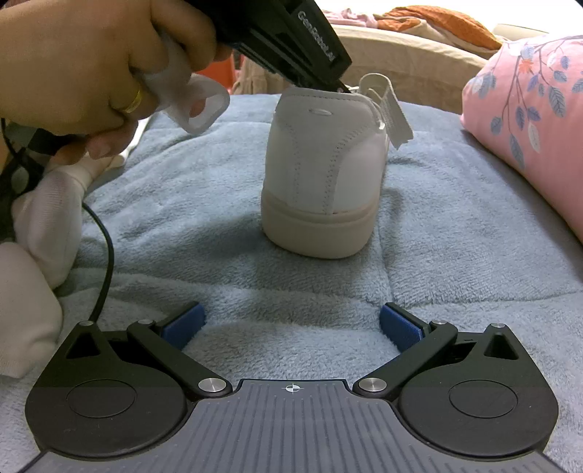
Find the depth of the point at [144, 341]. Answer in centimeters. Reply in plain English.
Estimated at 6.9 cm.

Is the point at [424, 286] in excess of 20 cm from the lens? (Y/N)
N

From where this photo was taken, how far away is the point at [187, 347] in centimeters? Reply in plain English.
12.4 cm or so.

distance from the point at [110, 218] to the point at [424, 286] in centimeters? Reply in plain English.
approx 25.4 cm

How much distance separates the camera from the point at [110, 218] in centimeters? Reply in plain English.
About 20.3 cm.

